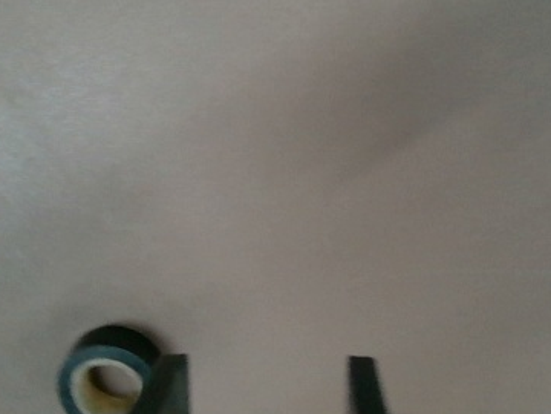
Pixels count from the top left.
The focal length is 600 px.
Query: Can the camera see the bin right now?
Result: No
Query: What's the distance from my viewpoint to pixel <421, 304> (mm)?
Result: 301 mm
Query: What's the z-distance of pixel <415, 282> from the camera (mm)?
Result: 297 mm
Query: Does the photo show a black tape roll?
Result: Yes
